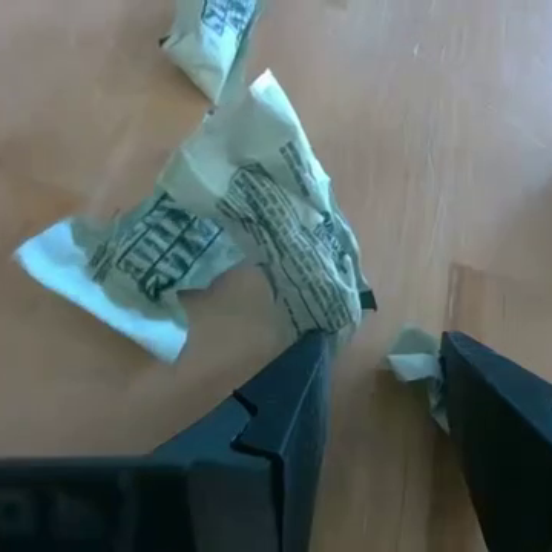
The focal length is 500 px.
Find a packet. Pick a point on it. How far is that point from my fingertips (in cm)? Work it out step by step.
Where the fingertips would meet: pixel (394, 358), depth ≈ 10.9 cm
Packet: pixel (243, 175), depth ≈ 9.1 cm
Ahead = object depth - fingertip depth = 9.1 - 10.9 = -1.8 cm
Right of the fingertips ≈ -2.9 cm
Down from the fingertips ≈ -3.6 cm
Straight-line distance = √(ahead² + right² + down²) = √((-1.8)² + (-2.9)² + (-3.6)²) = 5.0 cm
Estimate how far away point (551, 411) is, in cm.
7.1
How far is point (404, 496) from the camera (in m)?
0.104
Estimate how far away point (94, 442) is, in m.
0.091
